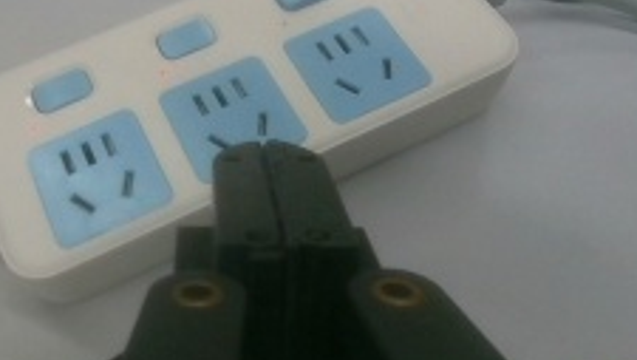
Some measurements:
Could you figure out which of the power strip at (233, 114) and the surface at (66, 1) is farther away? Answer in a sentence.
Answer: The surface at (66, 1) sits farther back.
Could you figure out which of the surface at (89, 123) and the surface at (151, 347) is farther away? Answer in a sentence.
Answer: The surface at (89, 123) sits farther back.
Could you figure out which of the surface at (179, 26) and the surface at (230, 188) is farther away? Answer in a sentence.
Answer: The surface at (179, 26) sits farther back.
Could you figure out which of the surface at (301, 154) and the surface at (386, 145) is farther away? Answer in a sentence.
Answer: The surface at (386, 145) sits farther back.
What's the as-the-crow-flies distance from the power strip at (233, 114) to the surface at (89, 123)? No need to be exact. Tell me briefly.
Answer: Roughly 0.04 meters in a straight line.
The surface at (301, 154) to the surface at (179, 26), how far? No need to be exact. Tell me briefly.
Answer: Roughly 0.09 meters.
